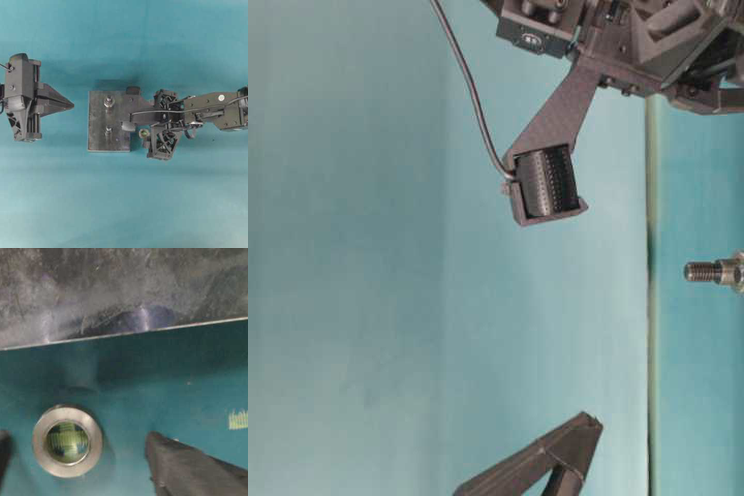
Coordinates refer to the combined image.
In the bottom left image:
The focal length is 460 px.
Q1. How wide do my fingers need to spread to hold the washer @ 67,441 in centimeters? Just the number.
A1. 2.4

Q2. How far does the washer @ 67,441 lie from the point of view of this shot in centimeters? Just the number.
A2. 16.7

